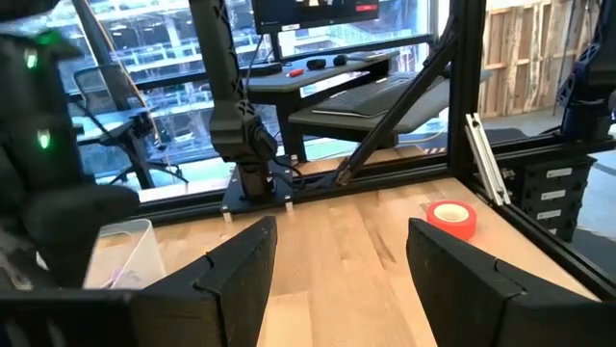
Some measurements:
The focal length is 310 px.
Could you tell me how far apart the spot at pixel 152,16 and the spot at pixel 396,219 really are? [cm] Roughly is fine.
311 centimetres
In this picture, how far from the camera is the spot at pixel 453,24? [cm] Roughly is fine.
45 centimetres
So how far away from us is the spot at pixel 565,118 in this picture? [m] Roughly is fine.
0.57 metres
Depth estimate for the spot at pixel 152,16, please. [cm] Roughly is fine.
274 centimetres
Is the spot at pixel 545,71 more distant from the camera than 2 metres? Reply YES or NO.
YES
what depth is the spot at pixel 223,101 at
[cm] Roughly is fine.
46 centimetres
